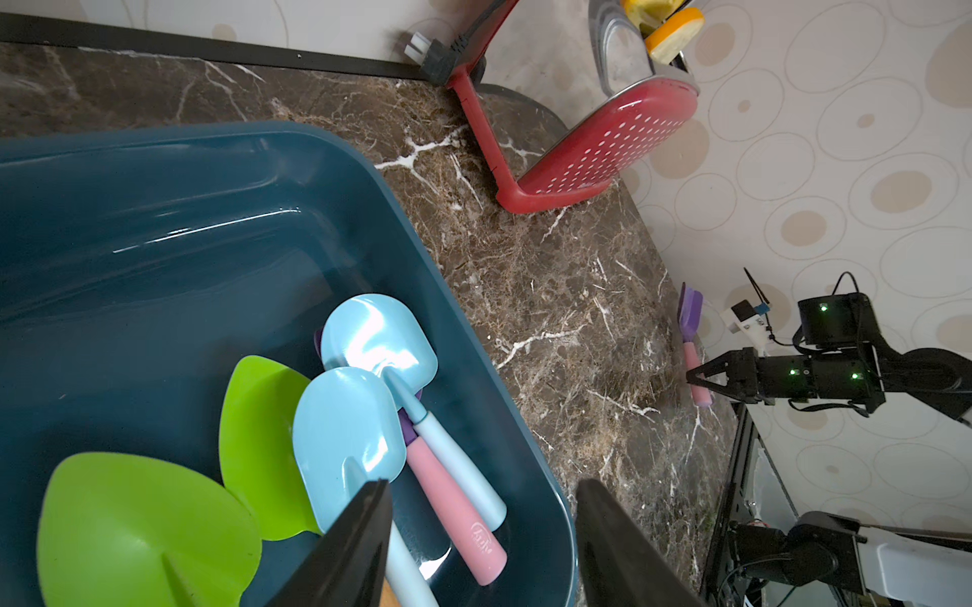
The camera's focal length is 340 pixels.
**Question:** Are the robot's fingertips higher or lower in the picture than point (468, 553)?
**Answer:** Higher.

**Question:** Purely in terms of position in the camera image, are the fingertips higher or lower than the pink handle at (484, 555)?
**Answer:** Higher.

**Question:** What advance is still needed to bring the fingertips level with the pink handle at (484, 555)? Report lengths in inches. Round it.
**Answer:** ~3in.

